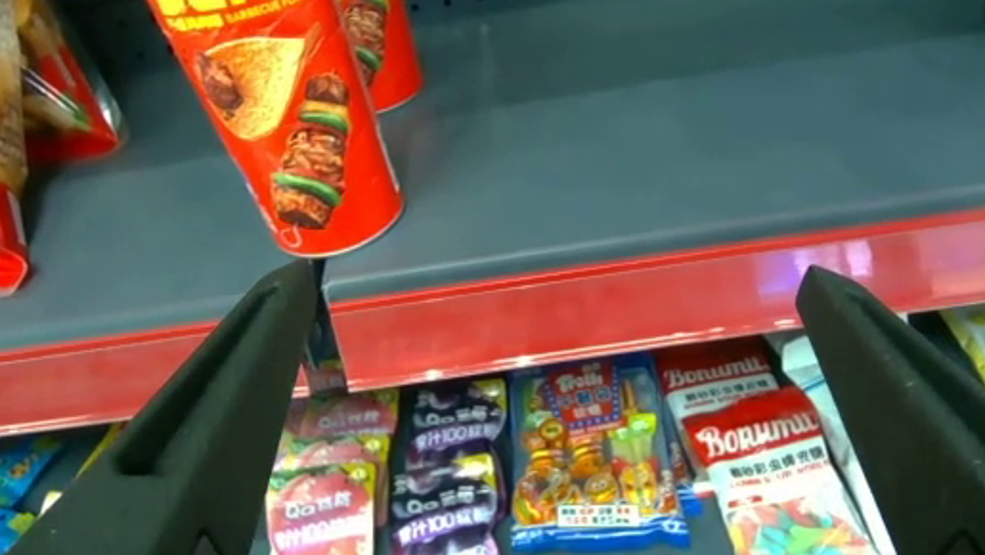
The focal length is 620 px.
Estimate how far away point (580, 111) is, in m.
0.339
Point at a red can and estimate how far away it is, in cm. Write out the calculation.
Pixel: (295, 90)
Endpoints: (213, 117), (350, 46)
Size in pixels = √((350 - 213)² + (117 - 46)²) = 154 px
Physical size ≈ 5.8 cm
Distance = focal length · physical size / size in pixels = 620 · 5.8 / 154 = 23.4 cm
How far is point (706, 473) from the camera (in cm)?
58.4
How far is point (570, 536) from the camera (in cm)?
55.6
